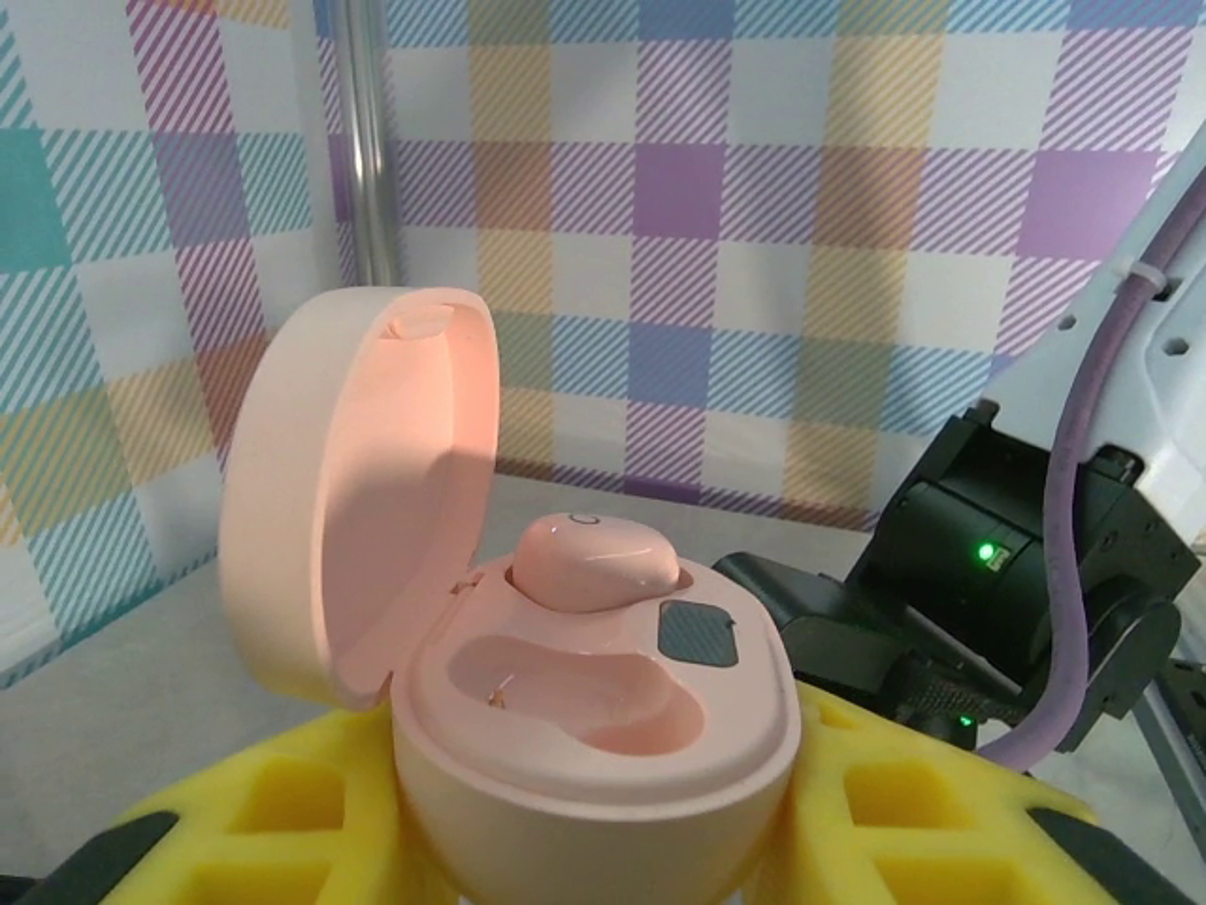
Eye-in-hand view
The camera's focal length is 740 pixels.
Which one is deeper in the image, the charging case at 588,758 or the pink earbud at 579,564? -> the pink earbud
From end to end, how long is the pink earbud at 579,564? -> approx. 2.0 cm
